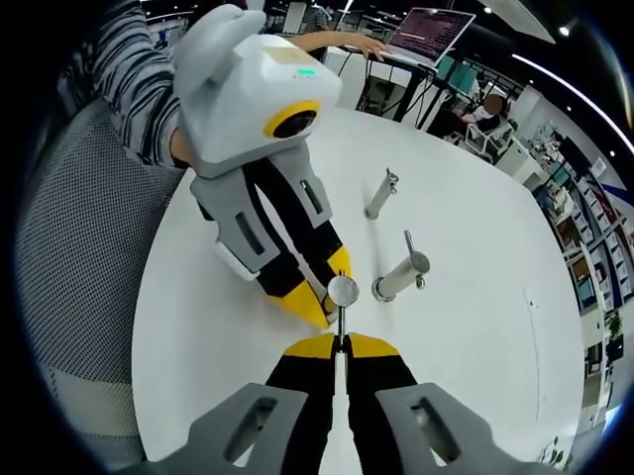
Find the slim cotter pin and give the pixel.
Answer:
(340,321)

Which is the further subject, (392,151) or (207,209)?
(392,151)

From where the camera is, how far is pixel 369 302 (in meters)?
0.19

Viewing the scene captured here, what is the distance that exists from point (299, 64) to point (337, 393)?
0.21 m

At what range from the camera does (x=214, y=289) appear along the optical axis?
16.2cm

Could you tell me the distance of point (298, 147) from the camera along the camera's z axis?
13.4 centimetres

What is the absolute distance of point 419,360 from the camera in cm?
16.8

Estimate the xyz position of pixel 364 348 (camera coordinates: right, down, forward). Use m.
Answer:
(0.017, 0.052, 0.092)

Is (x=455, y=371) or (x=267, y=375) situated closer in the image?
(x=267, y=375)

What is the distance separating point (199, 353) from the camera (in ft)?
0.42

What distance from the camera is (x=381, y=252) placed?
22.4 cm

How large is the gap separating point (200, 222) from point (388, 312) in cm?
21.3

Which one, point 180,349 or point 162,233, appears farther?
point 162,233

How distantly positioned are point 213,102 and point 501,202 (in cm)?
60.6

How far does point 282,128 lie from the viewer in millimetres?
81

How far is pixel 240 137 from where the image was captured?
7.4 cm

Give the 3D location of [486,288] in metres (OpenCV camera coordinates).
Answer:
(0.228, 0.068, 0.236)
